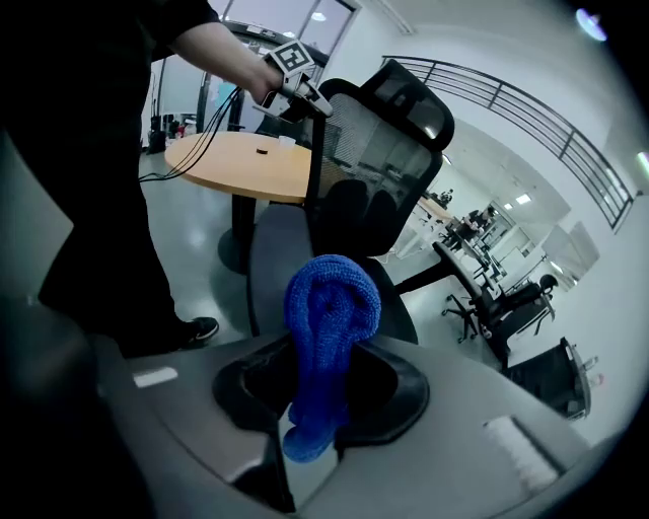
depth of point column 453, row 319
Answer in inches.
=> 57.3 in
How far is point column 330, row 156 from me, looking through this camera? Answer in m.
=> 0.388 m
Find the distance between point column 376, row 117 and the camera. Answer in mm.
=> 350 mm
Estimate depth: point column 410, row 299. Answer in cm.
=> 145.4 cm
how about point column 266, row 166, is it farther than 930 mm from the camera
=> no
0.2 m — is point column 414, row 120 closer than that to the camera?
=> no
